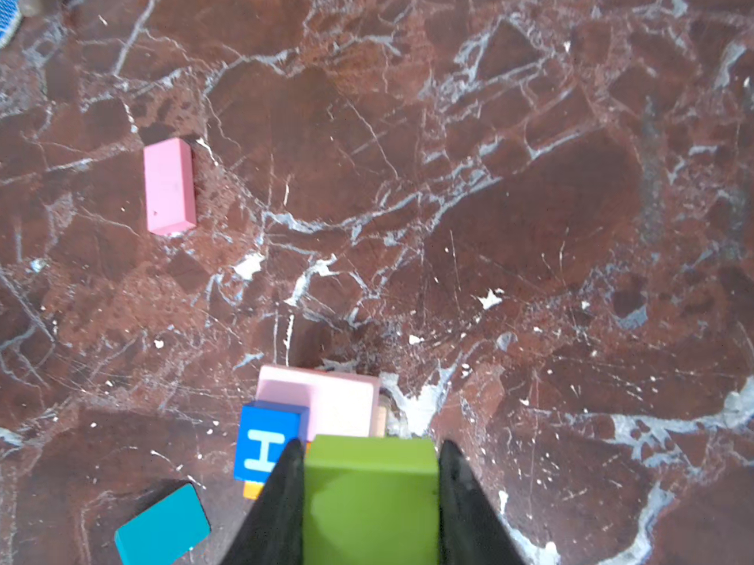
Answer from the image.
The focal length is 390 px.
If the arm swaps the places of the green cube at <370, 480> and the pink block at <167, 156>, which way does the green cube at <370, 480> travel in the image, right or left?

left

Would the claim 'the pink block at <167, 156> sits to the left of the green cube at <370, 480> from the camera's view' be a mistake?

no

